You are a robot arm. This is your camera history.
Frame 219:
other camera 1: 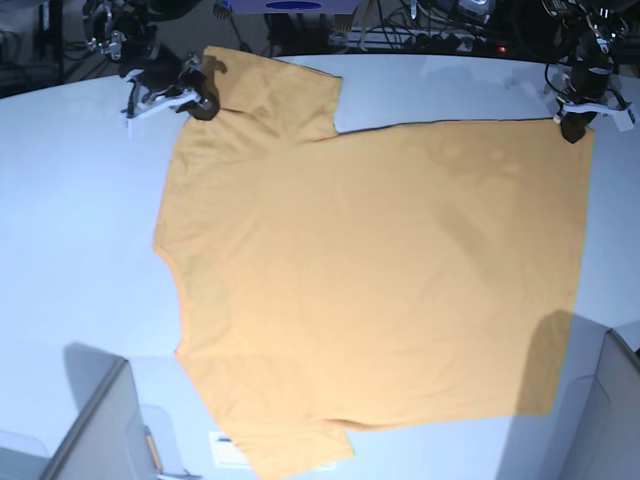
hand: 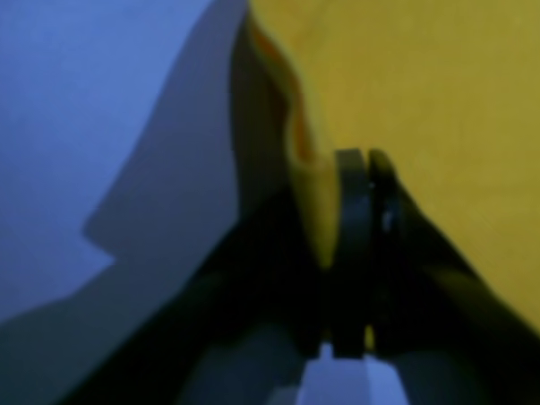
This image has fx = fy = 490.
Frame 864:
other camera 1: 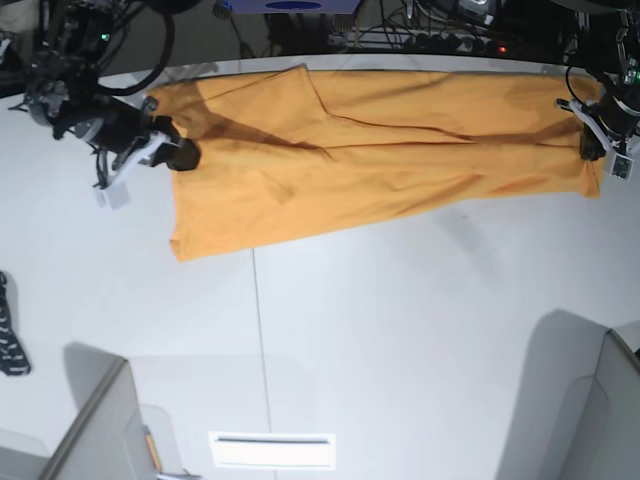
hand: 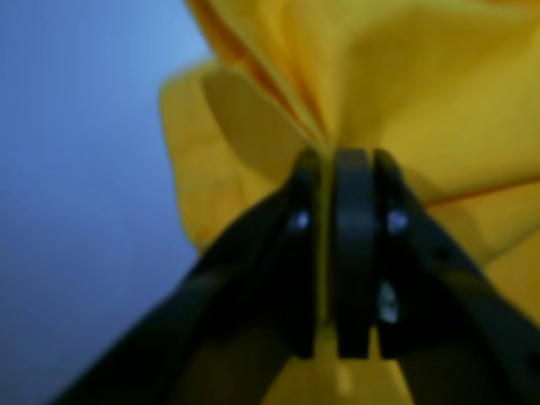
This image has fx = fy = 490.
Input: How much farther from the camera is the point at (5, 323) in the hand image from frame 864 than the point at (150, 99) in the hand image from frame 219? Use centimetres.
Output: 10.9 centimeters
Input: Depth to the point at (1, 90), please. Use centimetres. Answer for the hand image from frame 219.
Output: 11.5 centimeters
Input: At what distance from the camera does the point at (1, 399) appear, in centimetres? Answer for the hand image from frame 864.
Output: 23.3 centimeters
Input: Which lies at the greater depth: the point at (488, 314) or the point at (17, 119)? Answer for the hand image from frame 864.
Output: the point at (17, 119)
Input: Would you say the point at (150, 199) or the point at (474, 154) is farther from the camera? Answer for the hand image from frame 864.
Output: the point at (150, 199)
